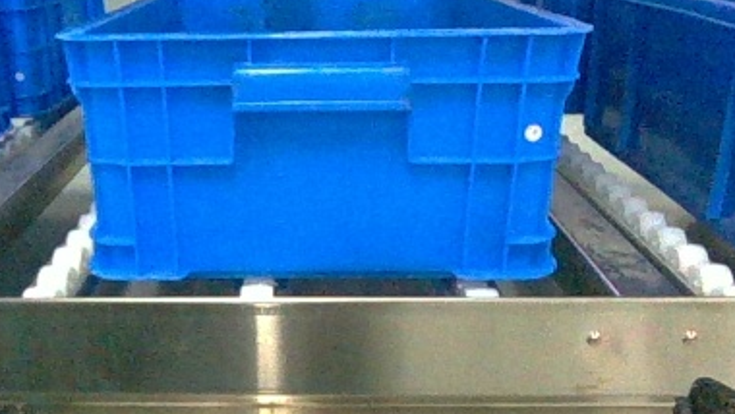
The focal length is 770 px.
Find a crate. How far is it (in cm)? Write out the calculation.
Location: (333, 124)
Edge pixels: (88, 130), (558, 127)
Span in the image = sqrt((558 - 88)**2 + (130 - 127)**2) = 470 px
Actual span ~ 28.9 cm
Depth = focal length * actual span / span in the image = 770 * 28.9 / 470 = 47.3 cm
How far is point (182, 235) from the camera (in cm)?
50.7
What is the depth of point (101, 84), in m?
0.459
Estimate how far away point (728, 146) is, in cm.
56.5
